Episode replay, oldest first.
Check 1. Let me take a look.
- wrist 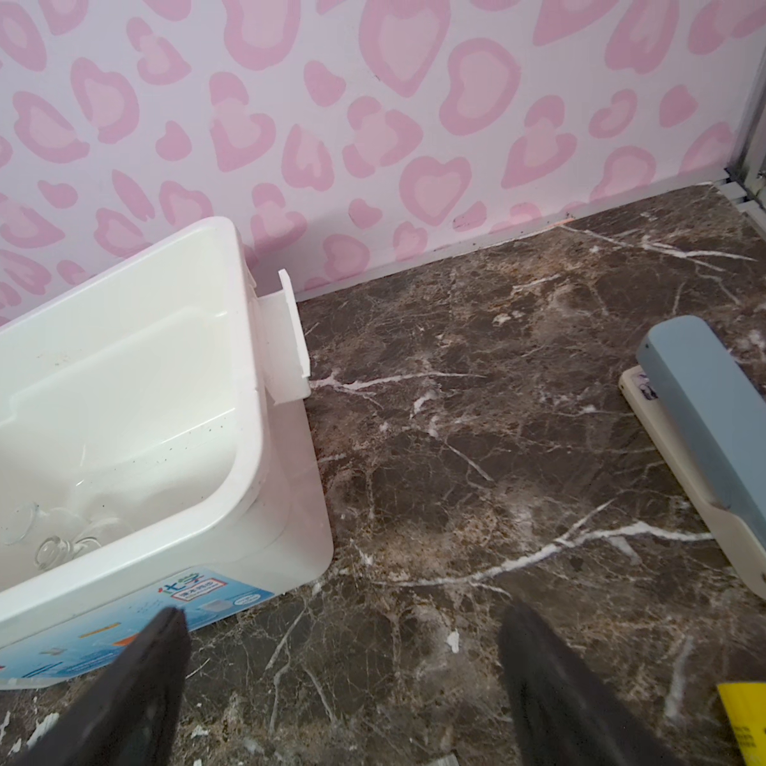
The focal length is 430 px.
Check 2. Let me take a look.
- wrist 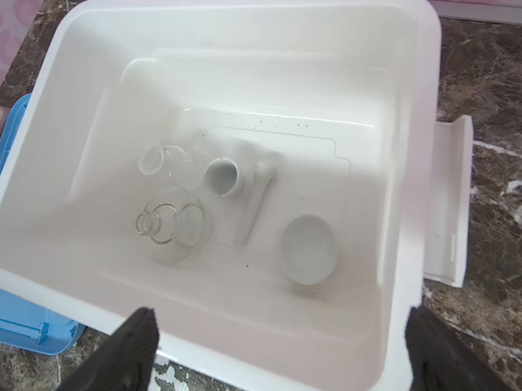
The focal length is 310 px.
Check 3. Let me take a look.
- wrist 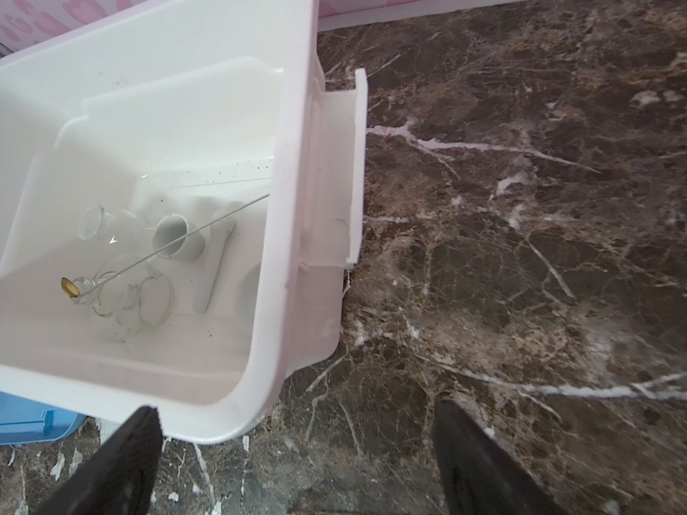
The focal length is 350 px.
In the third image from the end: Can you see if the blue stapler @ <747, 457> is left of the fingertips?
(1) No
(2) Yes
1
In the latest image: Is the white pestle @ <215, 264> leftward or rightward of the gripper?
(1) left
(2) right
1
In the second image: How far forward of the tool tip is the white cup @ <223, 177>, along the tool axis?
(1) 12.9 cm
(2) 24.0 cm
2
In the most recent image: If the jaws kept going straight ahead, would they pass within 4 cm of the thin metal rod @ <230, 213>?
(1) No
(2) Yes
1
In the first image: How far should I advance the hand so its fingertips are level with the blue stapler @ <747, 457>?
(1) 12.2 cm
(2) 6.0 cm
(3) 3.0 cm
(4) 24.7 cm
1
